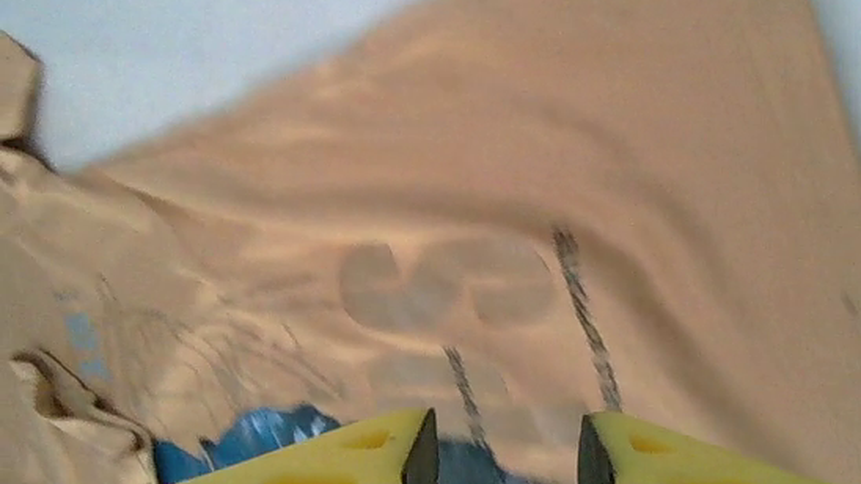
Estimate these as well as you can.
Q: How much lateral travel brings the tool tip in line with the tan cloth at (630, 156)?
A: From here, 0.039 meters to the right.
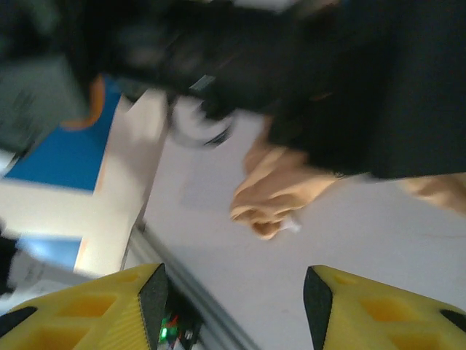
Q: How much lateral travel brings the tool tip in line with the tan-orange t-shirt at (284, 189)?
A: From here, 0.063 meters to the right.
